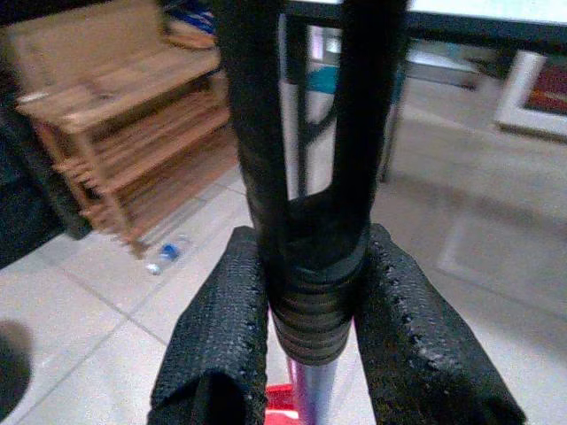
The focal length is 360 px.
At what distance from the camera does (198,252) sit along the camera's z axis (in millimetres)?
1049

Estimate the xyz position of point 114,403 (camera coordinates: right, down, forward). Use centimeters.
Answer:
(-36.6, 42.5, 77.9)

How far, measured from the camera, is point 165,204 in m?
1.165

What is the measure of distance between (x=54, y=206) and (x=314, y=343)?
1.147 meters

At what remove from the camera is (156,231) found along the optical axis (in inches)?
44.24

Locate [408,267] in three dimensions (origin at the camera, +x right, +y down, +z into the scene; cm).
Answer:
(2.6, 1.2, 7.3)

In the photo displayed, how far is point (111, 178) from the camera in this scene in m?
0.908

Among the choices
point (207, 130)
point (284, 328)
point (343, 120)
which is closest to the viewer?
point (343, 120)

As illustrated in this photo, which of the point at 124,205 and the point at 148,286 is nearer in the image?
the point at 148,286

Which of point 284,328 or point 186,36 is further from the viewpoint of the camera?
point 186,36

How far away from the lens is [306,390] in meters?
0.126

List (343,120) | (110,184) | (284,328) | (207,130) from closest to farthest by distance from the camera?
(343,120)
(284,328)
(110,184)
(207,130)

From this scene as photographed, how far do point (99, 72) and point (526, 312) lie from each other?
1.259 metres

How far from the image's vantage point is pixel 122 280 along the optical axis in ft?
3.278

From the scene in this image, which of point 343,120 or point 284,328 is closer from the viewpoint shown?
point 343,120

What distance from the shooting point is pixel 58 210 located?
3.404 feet

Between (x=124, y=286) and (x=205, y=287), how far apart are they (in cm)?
102.6

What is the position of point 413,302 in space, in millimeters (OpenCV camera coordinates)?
(24, 17, 65)

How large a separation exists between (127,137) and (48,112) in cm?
23.6

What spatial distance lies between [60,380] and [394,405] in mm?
989

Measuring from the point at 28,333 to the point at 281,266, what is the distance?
3.581ft

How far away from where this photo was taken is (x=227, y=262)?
0.247 feet

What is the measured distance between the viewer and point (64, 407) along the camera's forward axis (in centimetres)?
77.8
